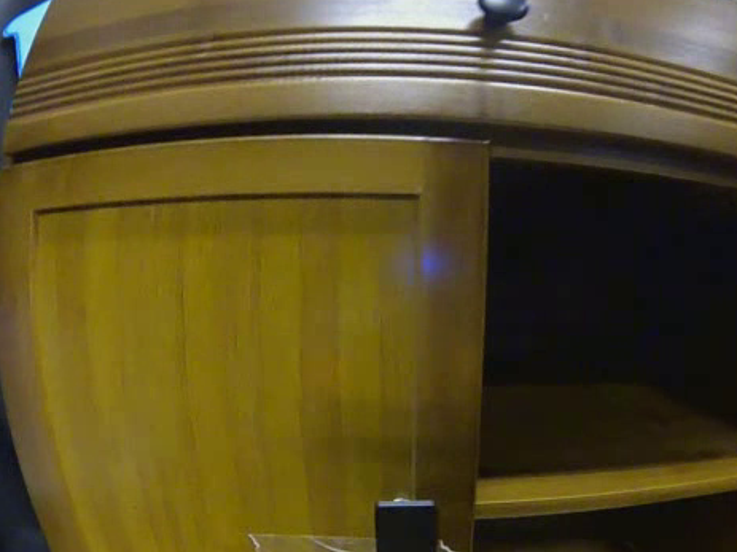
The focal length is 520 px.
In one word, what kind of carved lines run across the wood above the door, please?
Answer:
Grooves
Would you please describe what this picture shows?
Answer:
It shows a close view of a brown wooden cabinet with a panelled door on the left, a dark open compartment with a shelf on the right, and a grooved front with a dark knob above.
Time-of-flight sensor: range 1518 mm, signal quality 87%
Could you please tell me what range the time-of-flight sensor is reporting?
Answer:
The time-of-flight sensor reports a range of 1518 mm.
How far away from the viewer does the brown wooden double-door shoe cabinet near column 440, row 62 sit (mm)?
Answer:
238
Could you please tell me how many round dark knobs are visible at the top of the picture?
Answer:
Just one knob.
